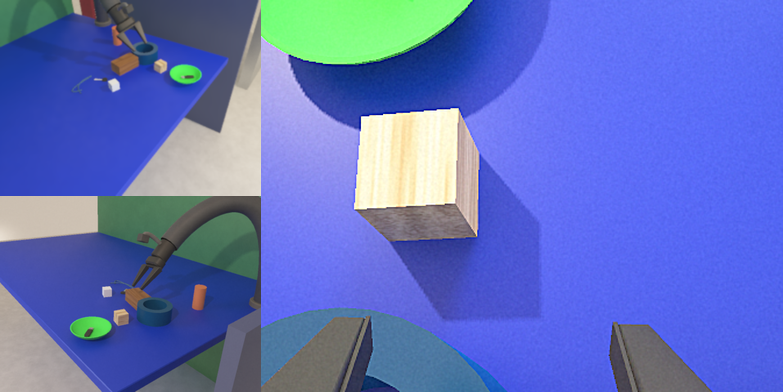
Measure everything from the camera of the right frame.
Which is closer, the roll of tape or the bowl, to the gripper fingertips? the roll of tape
Which way and how far, horizontally and vertically, to line the fingers up with the cube near (x=418, y=176)? left 0.026 meters; up 0.004 meters
Is the gripper going to be short of the cube near (x=418, y=176) even after moving 0.16 meters in the direction it points? Write 1 for yes and 0 for no. 0
